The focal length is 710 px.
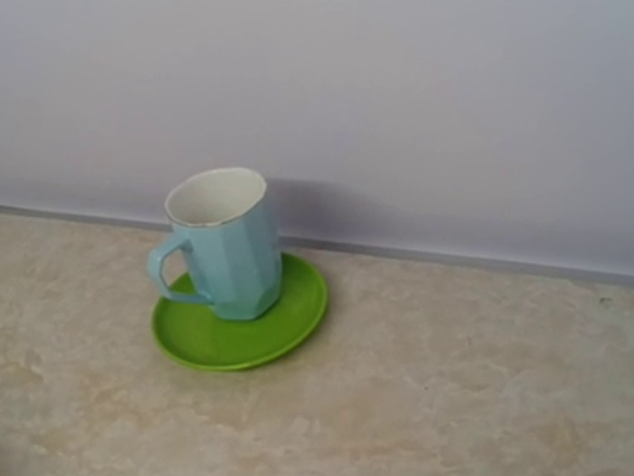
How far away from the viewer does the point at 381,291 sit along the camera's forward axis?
612 millimetres

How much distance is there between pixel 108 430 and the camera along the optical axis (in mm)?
523

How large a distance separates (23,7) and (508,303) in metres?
0.55

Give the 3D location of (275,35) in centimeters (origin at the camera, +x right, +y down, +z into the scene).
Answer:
(-3.5, -17.1, 59.3)

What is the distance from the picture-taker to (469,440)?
471mm

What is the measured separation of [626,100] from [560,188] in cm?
9.6

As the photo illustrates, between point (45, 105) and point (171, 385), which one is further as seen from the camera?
point (45, 105)

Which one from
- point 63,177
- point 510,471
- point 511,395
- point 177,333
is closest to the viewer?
point 510,471

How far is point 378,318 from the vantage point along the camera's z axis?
585 mm

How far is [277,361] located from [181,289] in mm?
126

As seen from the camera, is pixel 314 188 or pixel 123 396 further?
pixel 314 188

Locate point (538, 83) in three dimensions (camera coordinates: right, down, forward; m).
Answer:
(0.170, -0.119, 0.533)

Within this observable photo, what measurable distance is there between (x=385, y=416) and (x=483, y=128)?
0.802ft

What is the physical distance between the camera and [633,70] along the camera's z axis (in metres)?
0.50

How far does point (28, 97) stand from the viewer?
2.451 feet

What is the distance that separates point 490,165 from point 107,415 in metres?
0.37

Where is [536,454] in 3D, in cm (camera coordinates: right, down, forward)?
(14.7, 14.2, 45.2)

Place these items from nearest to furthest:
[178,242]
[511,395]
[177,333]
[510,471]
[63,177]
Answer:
[510,471]
[511,395]
[178,242]
[177,333]
[63,177]

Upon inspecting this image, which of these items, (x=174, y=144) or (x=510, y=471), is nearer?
(x=510, y=471)

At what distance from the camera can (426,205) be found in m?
0.64

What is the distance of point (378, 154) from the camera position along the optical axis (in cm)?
62.8

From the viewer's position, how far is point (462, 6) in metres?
0.52

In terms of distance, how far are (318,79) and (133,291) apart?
0.26 metres
